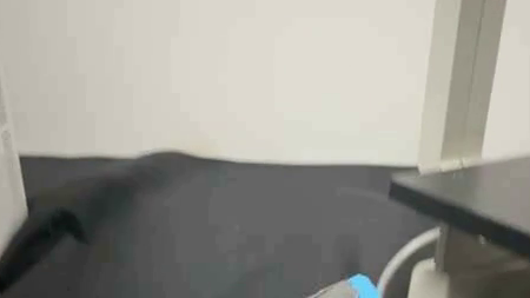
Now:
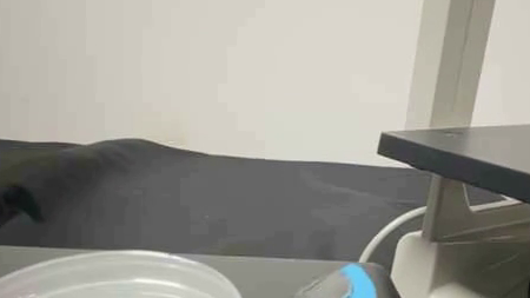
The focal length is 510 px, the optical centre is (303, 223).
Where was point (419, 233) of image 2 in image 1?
[432, 265]
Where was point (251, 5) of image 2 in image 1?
[274, 18]
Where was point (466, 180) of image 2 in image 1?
[468, 230]
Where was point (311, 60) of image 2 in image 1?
[334, 69]
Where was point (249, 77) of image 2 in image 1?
[274, 88]
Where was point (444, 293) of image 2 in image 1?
out of view
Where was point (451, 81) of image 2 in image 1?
[460, 118]
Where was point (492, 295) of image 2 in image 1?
out of view
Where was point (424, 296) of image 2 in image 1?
out of view
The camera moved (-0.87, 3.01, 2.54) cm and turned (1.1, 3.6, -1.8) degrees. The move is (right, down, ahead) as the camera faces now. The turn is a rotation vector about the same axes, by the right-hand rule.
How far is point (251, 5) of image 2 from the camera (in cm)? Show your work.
Match in image 1: (274, 18)
Lens distortion: small
Corrected for the turn = (274, 18) rotated by (-1.1, -3.6, 1.8) degrees = (248, 27)
Shift in y = 27 - 5 = 22 px
Pixels from centre = 27 - 223 = -196 px
Depth = (focal length × move down - pixels from centre × move ahead) / shift = (510 × 3.01 - (-196) × 2.54) / 22 = (1535.1 - (-497.84)) / 22 = 2032.94 / 22 = 92.4 cm
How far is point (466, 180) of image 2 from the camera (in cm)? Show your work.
Match in image 1: (468, 230)
Lens distortion: small
Corrected for the turn = (468, 230) rotated by (-1.1, -3.6, 1.8) degrees = (433, 244)
Shift in y = 244 - 180 = 64 px
Pixels from centre = 244 - 223 = 21 px
Depth = (focal length × move down - pixels from centre × move ahead) / shift = (510 × 3.01 - 21 × 2.54) / 64 = (1535.1 - 53.34) / 64 = 1481.76 / 64 = 23.2 cm
